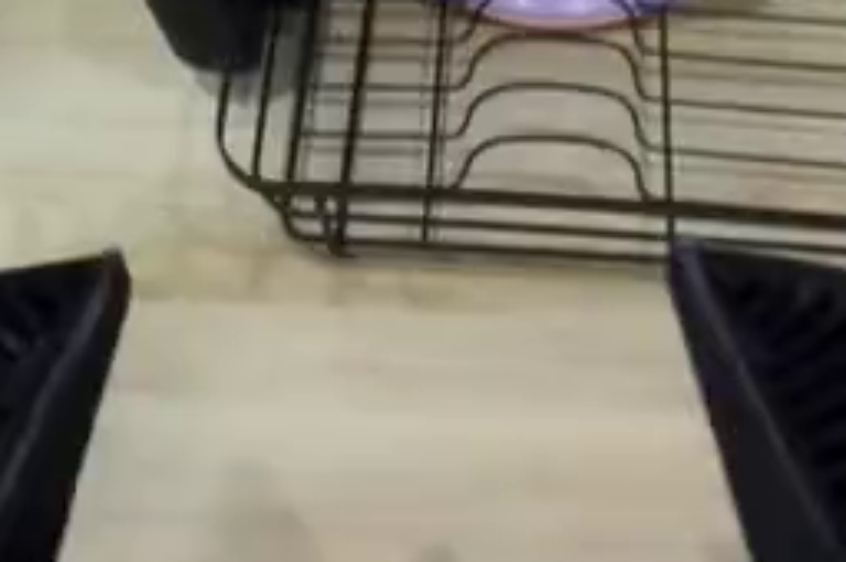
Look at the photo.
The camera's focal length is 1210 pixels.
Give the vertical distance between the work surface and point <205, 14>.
3.3in.
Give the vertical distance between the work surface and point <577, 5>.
0.7in.
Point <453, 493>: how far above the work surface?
0.0in.
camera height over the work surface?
19.9in.
